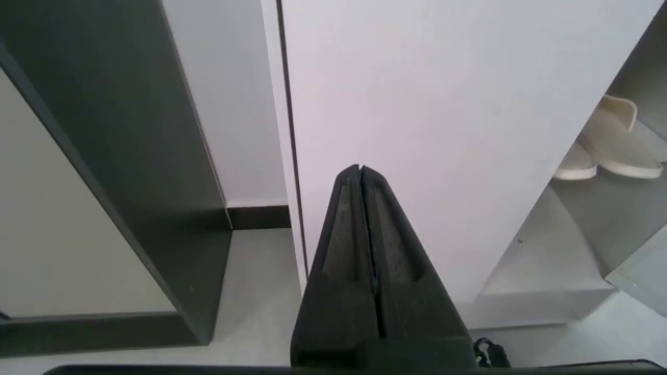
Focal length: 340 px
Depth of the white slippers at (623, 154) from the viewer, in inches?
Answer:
18.0
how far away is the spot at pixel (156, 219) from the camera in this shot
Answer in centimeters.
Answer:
48.9
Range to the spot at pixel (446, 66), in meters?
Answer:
0.277
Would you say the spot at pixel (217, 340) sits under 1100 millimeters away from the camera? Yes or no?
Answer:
Yes
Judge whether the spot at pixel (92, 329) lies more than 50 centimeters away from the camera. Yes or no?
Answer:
Yes
